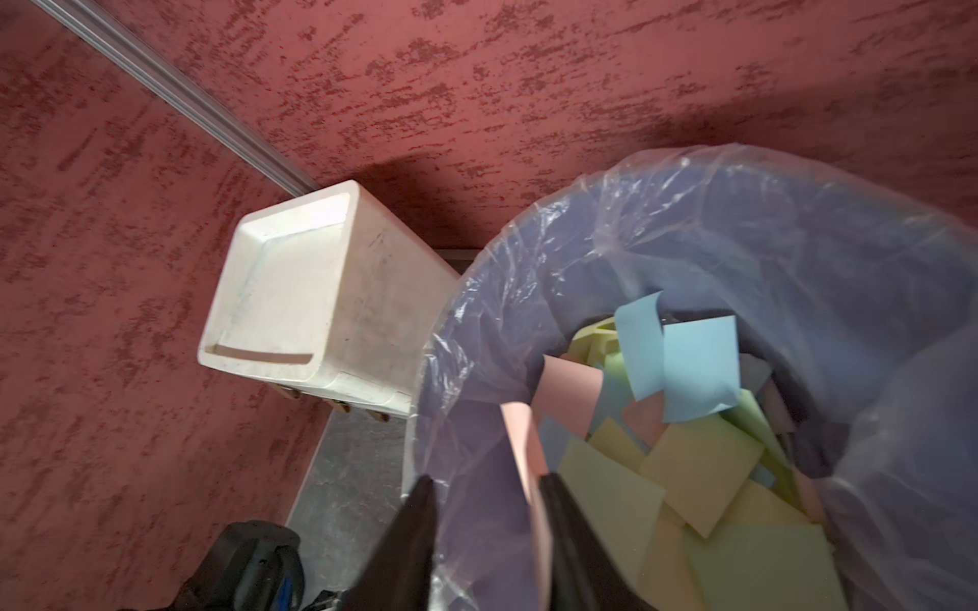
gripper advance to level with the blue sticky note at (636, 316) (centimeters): 17.1
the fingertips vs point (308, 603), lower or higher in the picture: higher
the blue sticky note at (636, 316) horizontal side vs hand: right
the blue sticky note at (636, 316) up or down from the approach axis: down
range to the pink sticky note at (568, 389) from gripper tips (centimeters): 19.1
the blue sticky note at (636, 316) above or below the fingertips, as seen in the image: above
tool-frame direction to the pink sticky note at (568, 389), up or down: down
